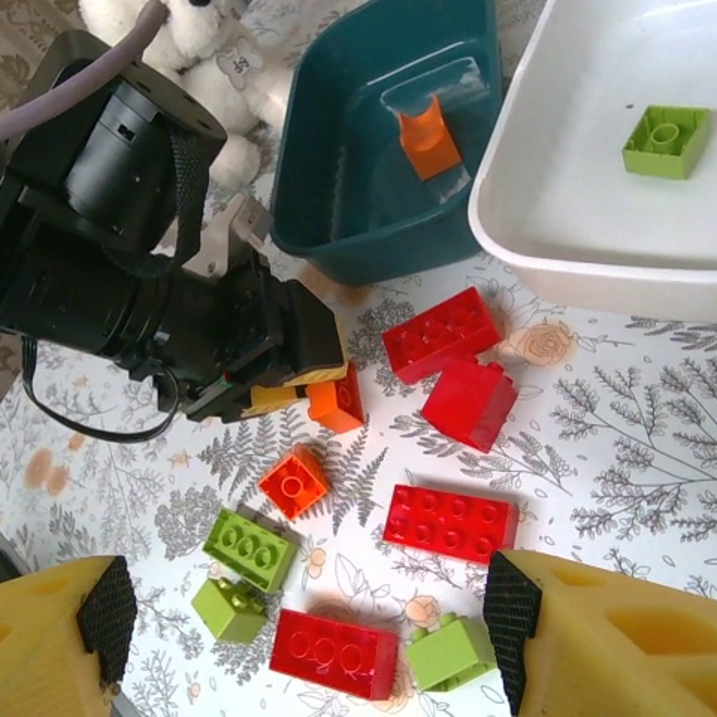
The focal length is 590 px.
(1) Going from the top of the image toward the bottom, which do you get to later: the green lego at (668, 141) or the long red lego at (339, 656)?
Solution: The long red lego.
(2) If the image is rotated 180 degrees, which side of the orange lego at (429, 145) does the green lego at (668, 141) end up on: right or left?
Solution: Left.
(3) Suppose the green lego at (668, 141) gets nudged to the right in the picture; would it end up more centred?
Solution: No.
